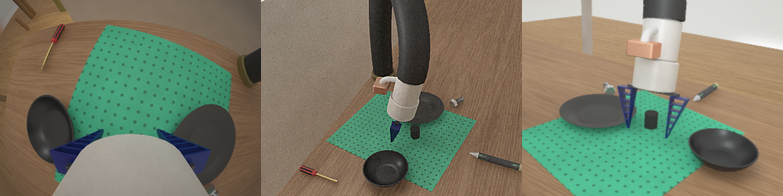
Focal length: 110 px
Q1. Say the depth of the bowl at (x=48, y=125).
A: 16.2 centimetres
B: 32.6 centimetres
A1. A

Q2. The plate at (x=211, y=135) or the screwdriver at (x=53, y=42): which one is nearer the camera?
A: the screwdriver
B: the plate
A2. B

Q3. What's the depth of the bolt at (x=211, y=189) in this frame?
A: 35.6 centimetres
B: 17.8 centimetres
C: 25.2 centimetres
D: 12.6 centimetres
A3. D

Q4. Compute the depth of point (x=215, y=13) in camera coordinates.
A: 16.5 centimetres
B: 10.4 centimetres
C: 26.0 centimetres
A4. C

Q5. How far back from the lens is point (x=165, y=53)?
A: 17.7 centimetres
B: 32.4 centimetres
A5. A

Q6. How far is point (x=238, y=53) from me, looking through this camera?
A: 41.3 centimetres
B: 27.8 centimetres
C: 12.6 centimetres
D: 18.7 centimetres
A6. A

